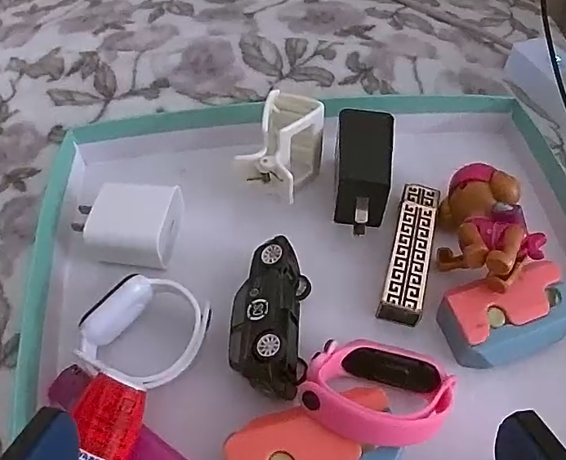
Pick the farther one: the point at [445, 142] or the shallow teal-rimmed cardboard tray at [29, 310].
The point at [445, 142]
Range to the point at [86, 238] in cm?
23.7 cm
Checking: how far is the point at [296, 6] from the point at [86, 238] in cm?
29.6 cm
